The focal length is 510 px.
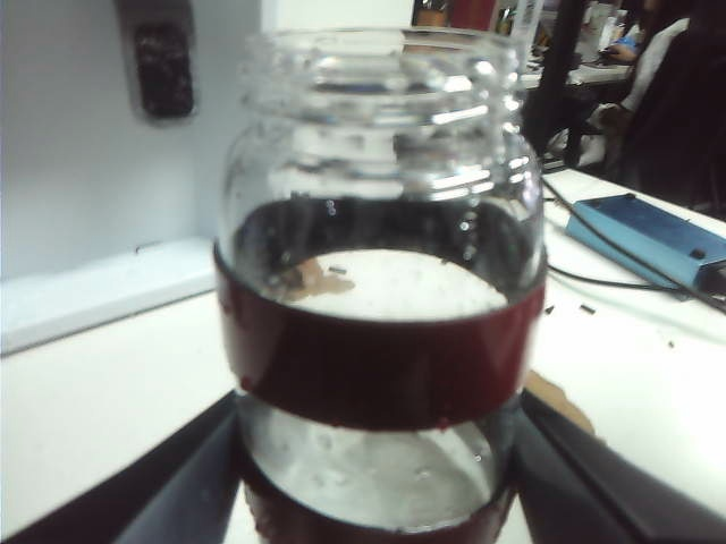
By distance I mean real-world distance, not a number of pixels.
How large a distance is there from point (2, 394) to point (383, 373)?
329 millimetres

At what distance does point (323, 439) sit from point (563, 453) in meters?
0.040

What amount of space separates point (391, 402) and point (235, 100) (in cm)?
32.1

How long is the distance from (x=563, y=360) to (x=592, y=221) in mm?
224

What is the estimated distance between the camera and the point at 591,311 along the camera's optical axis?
442 mm

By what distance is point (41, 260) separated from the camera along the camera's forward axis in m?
0.352

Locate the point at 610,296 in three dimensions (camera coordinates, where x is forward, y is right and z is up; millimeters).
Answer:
(466, 215, -21)

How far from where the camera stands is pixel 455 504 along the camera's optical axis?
90 millimetres

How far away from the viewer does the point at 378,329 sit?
7.4 centimetres

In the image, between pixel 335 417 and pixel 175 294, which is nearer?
pixel 335 417

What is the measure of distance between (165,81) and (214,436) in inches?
11.10

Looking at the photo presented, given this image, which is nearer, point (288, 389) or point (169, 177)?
point (288, 389)

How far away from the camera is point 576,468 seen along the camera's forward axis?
83 mm

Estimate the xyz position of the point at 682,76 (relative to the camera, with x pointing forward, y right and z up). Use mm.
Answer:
(1801, 1079, 688)

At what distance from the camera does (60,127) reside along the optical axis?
1.024 ft

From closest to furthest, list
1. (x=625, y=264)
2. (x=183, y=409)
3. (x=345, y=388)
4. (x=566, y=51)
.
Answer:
(x=345, y=388) → (x=183, y=409) → (x=625, y=264) → (x=566, y=51)

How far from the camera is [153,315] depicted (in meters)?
0.378

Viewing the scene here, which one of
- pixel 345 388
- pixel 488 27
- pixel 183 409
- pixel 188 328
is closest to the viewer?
pixel 345 388

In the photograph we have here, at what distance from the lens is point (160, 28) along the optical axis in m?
0.295

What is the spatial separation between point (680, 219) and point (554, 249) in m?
0.136

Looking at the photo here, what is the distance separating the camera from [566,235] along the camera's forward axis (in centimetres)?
56.8

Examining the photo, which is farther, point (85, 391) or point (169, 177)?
point (169, 177)

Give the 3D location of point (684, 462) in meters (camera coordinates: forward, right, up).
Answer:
(0.315, 0.190, -0.116)
